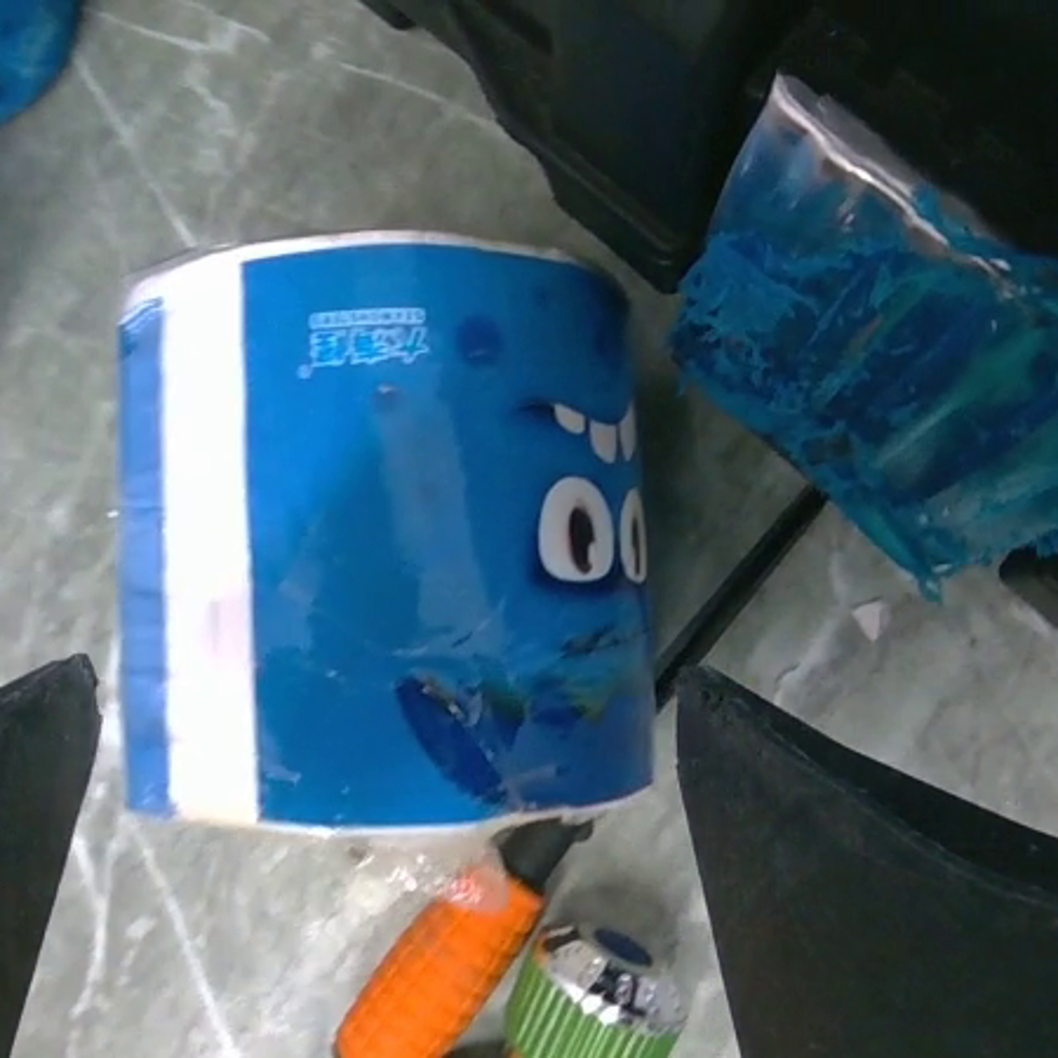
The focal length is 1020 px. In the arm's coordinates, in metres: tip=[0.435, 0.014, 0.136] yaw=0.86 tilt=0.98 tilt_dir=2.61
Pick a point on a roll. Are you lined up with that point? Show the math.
Roll: at (386, 647)
Spot straight below the gripper: (413, 682)
Gap right in the image: about -0.005 m
Gap up in the image: about 0.006 m
Image right, in the arm's axes = (cos(yaw), sin(yaw)) = (cos(0.86), sin(0.86)) = (0.652, 0.758)
Image up, in the arm's axes = (-sin(yaw), cos(yaw)) = (-0.758, 0.652)
Move = gap right * image right + gap up * image up = -0.005 * (0.652, 0.758) + 0.006 * (-0.758, 0.652) = (-0.008, 0.000) m
Target = tip + move = (0.435, 0.014) + (-0.008, 0.000) = (0.427, 0.014) m
Distance to move = sqrt((-0.008)^2 + 0.000^2) = 0.008 m
Lined up (within 0.02 m)? 0.008 < 0.02, so yes
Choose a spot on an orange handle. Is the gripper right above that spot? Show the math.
Orange handle: at (429, 988)
Spot straight below the gripper: (413, 682)
Gap right in the image: about -0.020 m
Gap up in the image: about -0.077 m
Image right, in the arm's axes = (cos(yaw), sin(yaw)) = (cos(0.86), sin(0.86)) = (0.652, 0.758)
Image up, in the arm's axes = (-sin(yaw), cos(yaw)) = (-0.758, 0.652)
Move = gap right * image right + gap up * image up = -0.020 * (0.652, 0.758) + (-0.077) * (-0.758, 0.652) = (0.045, -0.065) m
Target = tip + move = (0.435, 0.014) + (0.045, -0.065) = (0.480, -0.051) m
Distance to move = sqrt(0.045^2 + (-0.065)^2) = 0.079 m
Lined up (within 0.02 m)? 0.079 >= 0.02, so no
